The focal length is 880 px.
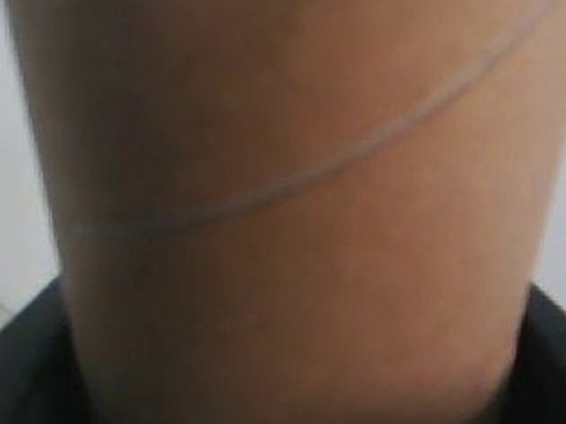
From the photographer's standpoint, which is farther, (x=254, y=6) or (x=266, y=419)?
(x=266, y=419)

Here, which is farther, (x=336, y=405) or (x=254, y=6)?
(x=336, y=405)

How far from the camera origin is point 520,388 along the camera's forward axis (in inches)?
4.00

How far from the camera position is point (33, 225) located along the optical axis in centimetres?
83.5

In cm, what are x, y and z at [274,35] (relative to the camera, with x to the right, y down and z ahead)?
(-0.1, -1.1, 5.6)

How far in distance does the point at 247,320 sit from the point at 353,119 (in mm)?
21

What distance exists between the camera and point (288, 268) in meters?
0.069

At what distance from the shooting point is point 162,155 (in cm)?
6.4

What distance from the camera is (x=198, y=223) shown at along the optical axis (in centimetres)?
6.7

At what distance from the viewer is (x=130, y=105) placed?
0.063 metres

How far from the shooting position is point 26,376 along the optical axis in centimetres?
9.0

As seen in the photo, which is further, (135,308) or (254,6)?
(135,308)

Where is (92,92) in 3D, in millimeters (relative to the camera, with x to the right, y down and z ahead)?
(-14, -9, 65)

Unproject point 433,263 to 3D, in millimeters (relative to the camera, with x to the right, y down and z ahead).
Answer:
(12, 4, 72)

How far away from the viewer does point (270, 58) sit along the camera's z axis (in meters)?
0.057

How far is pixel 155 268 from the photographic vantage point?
7.2cm

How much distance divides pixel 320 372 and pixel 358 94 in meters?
0.027

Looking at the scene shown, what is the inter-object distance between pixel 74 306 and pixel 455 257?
0.132 feet
